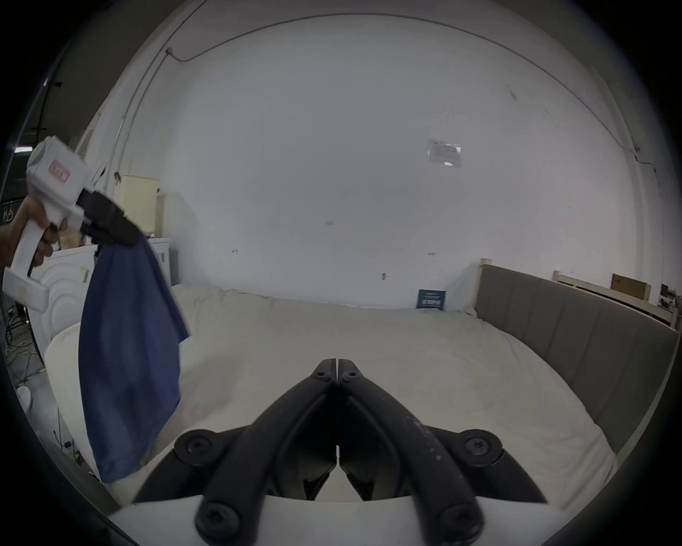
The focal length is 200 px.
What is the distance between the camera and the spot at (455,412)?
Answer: ~352 millimetres
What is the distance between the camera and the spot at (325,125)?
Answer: ~1050 millimetres
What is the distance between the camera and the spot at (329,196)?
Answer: ~1129 millimetres
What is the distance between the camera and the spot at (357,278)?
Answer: ~1185 millimetres
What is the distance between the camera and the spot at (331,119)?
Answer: ~1039 millimetres
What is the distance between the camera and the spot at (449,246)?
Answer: ~1096 millimetres
